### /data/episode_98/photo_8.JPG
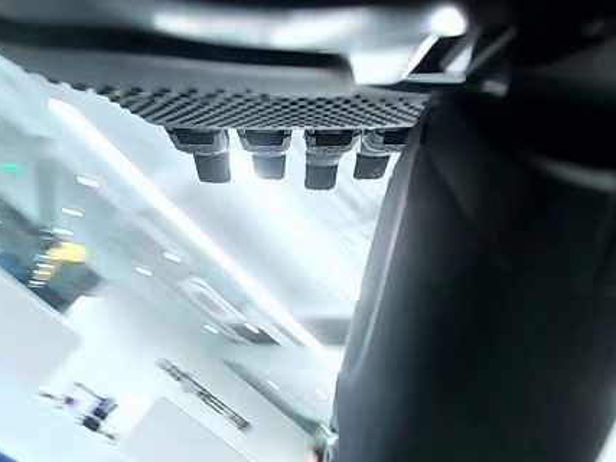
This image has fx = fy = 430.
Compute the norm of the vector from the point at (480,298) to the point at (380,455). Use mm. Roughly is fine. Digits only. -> 26
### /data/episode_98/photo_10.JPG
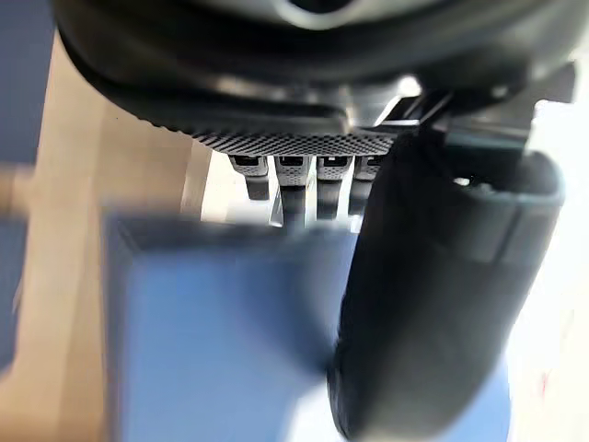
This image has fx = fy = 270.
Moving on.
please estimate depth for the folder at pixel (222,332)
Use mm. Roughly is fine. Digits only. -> 82
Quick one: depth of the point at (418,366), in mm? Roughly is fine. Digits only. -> 52
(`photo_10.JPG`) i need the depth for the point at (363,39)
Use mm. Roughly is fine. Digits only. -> 40
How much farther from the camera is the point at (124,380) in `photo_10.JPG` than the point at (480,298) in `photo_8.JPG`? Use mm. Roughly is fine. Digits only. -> 32
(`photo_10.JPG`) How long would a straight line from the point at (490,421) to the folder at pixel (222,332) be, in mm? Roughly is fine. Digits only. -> 115
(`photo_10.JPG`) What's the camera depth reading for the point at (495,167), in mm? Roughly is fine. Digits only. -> 46
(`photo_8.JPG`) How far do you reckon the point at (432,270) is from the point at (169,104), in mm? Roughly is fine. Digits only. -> 51
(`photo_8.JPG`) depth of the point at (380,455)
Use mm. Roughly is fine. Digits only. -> 56
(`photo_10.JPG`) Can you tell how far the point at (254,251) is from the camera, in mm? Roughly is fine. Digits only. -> 86
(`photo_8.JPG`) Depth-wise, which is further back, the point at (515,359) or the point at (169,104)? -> point at (169,104)
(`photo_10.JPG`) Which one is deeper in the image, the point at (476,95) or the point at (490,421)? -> point at (490,421)
